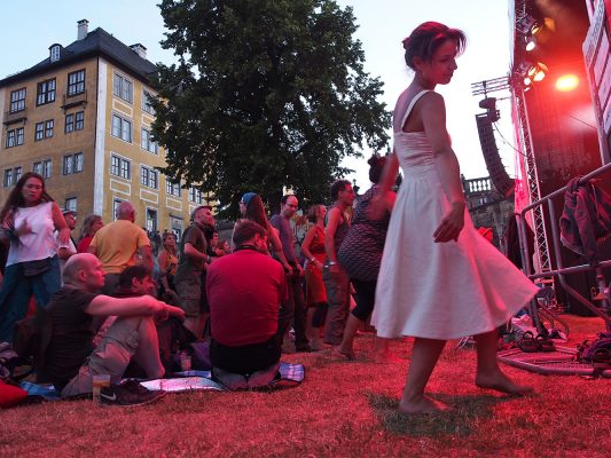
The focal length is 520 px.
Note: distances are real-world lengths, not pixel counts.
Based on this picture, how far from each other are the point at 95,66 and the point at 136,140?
20.0 feet

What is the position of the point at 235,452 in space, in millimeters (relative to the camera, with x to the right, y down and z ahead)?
(-284, 912, 2126)

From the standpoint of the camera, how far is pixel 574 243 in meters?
4.57

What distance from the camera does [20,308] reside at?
5.17 m

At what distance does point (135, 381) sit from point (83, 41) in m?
47.2

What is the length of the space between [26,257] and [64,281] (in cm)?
156

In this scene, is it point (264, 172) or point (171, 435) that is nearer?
point (171, 435)

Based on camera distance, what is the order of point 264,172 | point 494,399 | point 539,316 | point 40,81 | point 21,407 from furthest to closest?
point 40,81 → point 264,172 → point 539,316 → point 21,407 → point 494,399

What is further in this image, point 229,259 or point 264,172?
point 264,172

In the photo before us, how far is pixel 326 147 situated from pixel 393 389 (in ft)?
61.1

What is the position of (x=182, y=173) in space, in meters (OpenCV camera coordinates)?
(-5.16, -2.34, 22.06)

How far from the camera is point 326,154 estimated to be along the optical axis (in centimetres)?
2160

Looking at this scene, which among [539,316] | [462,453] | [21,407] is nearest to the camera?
[462,453]

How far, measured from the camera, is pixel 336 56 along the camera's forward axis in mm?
21226

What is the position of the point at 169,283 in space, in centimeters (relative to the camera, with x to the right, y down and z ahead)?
(-238, 95, 914)

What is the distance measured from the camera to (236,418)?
2.82 metres

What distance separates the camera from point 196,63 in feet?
70.8

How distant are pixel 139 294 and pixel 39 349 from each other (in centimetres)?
79

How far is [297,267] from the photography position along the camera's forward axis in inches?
258

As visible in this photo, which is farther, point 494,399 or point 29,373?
point 29,373

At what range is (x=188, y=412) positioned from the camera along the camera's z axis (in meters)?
3.07

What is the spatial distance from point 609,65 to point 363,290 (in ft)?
21.0

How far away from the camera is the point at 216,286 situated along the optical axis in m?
3.95
